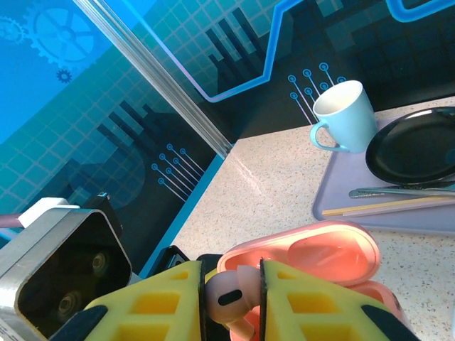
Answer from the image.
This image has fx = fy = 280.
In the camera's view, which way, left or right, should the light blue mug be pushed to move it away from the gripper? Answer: Right
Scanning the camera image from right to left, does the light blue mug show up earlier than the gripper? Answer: Yes
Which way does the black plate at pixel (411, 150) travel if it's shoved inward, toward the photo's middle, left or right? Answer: Left
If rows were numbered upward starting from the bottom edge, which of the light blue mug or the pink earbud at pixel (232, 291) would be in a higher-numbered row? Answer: The light blue mug
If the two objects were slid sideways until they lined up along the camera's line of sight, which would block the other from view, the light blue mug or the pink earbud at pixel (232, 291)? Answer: The pink earbud
